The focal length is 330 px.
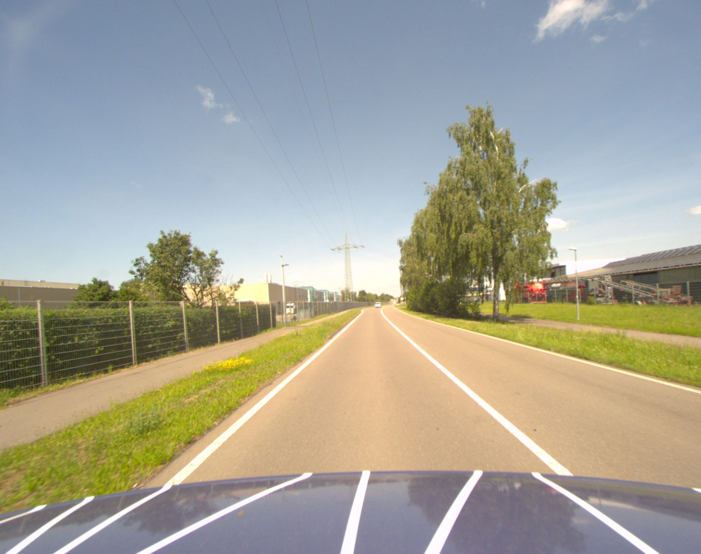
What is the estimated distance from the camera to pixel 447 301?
29779mm

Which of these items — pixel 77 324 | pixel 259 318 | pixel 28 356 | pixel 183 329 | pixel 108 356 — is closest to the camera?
pixel 28 356

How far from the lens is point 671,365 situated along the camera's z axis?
22.1 ft

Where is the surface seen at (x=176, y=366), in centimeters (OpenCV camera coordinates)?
(-523, 275, 1013)

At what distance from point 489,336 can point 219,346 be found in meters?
12.0

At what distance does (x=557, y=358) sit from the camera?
28.1 ft

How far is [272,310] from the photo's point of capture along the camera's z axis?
74.3 ft

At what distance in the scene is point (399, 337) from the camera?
1558 cm

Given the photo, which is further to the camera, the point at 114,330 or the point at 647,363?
the point at 114,330

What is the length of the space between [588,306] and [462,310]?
41.4ft

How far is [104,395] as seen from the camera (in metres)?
7.13

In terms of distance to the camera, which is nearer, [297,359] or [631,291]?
[297,359]

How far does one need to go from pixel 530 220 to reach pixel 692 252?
33586 millimetres

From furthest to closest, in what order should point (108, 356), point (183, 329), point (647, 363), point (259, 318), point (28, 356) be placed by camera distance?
point (259, 318) → point (183, 329) → point (108, 356) → point (28, 356) → point (647, 363)

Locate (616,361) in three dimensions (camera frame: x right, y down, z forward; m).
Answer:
(6.28, 1.99, 7.35)

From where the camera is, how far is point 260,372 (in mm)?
7858

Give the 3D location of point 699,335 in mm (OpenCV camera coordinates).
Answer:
(15283, 2562, 13520)

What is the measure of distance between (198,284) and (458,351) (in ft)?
42.0

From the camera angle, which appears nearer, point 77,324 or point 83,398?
point 83,398

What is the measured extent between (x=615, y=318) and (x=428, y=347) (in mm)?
18104

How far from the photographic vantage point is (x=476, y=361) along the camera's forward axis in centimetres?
871

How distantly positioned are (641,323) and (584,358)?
49.2 feet

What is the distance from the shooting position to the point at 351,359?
9.99 m
